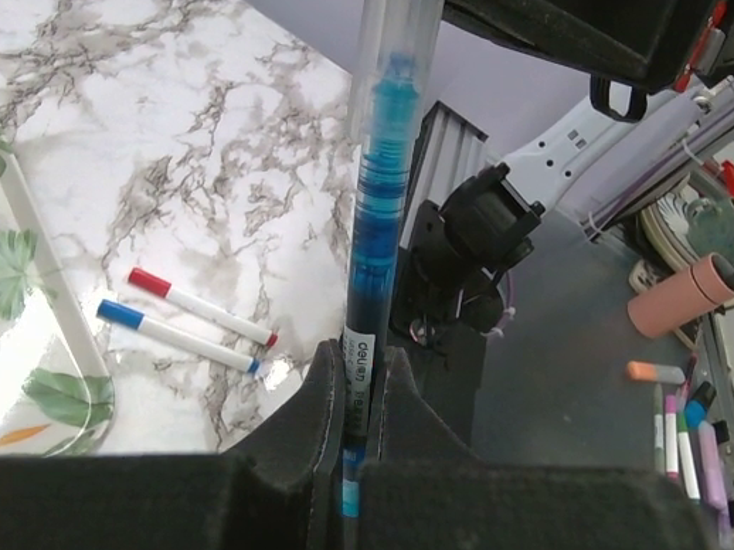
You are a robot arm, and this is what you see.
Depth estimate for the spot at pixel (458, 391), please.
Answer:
0.534 m
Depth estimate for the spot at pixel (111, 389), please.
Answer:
0.361 m
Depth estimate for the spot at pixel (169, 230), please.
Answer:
0.469 m
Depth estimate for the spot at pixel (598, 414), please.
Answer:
0.625 m
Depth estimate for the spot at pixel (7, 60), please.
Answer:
0.477 m
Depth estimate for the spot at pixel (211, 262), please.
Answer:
0.474 m
